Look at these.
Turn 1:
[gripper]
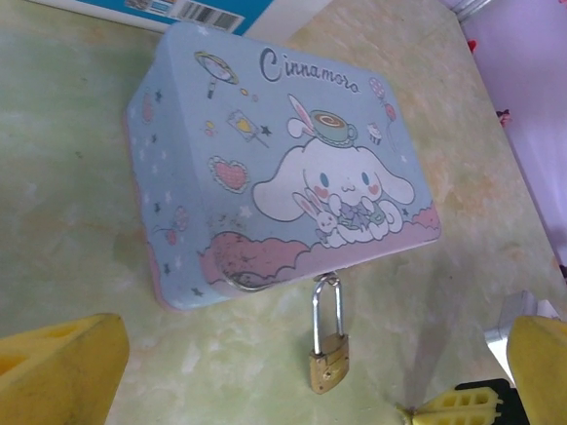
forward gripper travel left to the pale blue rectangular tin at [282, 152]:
105 mm
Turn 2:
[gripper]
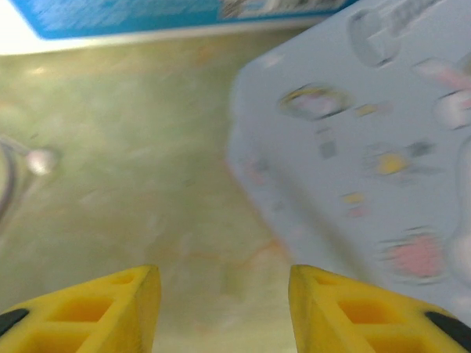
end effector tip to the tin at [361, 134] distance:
60 mm
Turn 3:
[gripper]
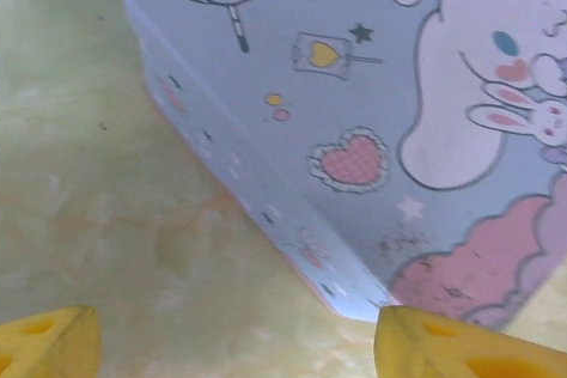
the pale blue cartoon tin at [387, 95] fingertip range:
62 mm
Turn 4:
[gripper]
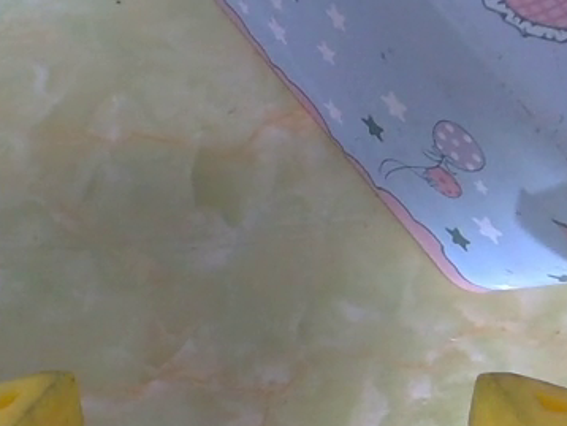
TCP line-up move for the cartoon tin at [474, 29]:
right 28 mm, then up 47 mm
